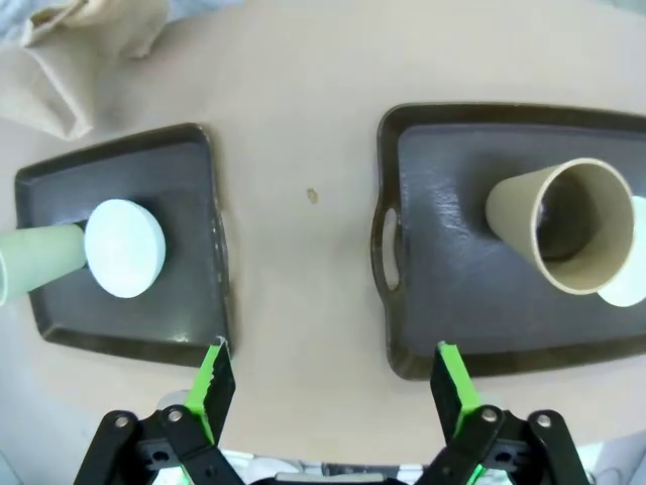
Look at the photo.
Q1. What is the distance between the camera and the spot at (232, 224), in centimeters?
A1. 40.6 cm

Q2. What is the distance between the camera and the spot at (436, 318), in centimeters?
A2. 38.2 cm

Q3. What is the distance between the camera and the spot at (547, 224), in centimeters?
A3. 33.8 cm

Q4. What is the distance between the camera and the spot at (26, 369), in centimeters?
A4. 54.7 cm

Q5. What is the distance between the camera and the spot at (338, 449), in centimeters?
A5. 44.1 cm

